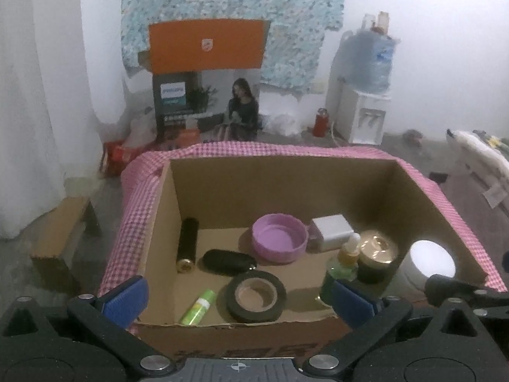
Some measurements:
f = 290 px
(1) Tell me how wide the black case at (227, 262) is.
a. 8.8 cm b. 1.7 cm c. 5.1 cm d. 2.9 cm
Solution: d. 2.9 cm
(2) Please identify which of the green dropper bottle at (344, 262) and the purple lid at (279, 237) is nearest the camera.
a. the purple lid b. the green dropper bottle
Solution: b. the green dropper bottle
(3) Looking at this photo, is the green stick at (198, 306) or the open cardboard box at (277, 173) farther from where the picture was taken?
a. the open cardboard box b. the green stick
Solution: a. the open cardboard box
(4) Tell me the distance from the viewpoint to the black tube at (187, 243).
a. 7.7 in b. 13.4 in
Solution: b. 13.4 in
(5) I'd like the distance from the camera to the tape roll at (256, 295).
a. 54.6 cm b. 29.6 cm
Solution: b. 29.6 cm
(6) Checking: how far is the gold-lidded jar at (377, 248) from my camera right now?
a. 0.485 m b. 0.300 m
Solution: b. 0.300 m
